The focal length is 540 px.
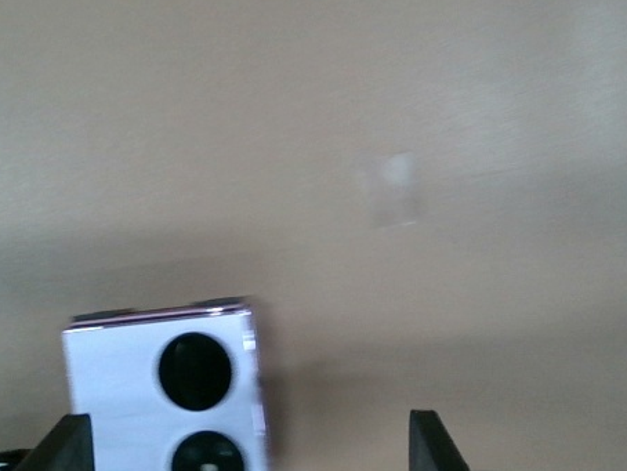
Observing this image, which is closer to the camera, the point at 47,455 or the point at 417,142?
the point at 47,455

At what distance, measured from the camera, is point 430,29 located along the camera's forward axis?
0.217 metres

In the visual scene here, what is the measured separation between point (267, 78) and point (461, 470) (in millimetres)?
159

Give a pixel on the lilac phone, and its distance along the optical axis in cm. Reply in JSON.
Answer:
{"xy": [166, 415], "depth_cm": 21.3}

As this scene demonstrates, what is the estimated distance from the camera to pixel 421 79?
21.9cm

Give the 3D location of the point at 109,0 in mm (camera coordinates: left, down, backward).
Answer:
(83, -96, -211)

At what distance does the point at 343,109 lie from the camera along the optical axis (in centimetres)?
21.9

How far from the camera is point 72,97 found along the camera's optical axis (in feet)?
0.702

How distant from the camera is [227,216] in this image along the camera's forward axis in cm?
22.1

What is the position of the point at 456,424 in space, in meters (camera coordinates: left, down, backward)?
(-0.060, 0.080, -0.231)

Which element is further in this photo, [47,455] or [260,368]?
[260,368]

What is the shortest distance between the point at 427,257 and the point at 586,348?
0.254 ft

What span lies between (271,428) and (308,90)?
0.470 feet

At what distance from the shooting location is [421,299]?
22.7 cm

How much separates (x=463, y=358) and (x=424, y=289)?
1.33 inches

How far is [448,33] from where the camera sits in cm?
21.7

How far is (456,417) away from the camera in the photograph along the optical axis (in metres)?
0.231
